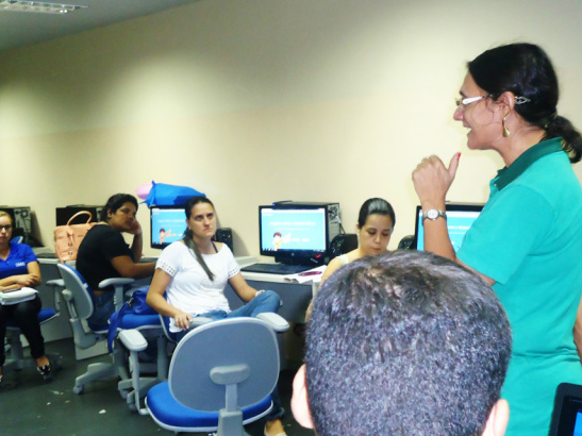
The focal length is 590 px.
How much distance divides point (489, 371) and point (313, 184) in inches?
150

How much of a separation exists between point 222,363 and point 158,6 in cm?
385

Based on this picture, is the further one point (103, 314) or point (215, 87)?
point (215, 87)

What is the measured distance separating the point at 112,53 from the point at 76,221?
1.65 metres

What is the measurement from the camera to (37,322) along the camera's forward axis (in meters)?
4.64

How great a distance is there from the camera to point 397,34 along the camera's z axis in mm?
3806

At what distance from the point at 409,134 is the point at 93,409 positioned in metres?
2.73

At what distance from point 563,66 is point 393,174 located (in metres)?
1.21

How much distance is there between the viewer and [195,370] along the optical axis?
216cm

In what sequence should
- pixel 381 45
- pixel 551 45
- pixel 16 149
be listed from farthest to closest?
pixel 16 149
pixel 381 45
pixel 551 45

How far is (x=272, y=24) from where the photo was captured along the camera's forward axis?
448 cm

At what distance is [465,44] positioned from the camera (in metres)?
3.51

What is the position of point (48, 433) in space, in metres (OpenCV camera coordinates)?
(-1.43, 1.27, 3.46)

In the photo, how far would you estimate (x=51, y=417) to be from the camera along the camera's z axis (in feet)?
12.2

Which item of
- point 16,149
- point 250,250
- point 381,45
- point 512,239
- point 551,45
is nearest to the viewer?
point 512,239

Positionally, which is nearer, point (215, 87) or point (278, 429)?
point (278, 429)

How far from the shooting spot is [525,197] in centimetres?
106

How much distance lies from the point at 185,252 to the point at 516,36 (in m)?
2.29

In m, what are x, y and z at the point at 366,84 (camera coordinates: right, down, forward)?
(0.52, -0.91, 4.00)

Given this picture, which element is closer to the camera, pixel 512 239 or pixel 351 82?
pixel 512 239

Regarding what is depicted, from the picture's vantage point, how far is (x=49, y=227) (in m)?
6.53

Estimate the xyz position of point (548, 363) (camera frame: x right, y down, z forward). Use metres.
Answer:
(0.49, 0.27, 1.09)

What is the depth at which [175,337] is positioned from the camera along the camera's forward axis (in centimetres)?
341
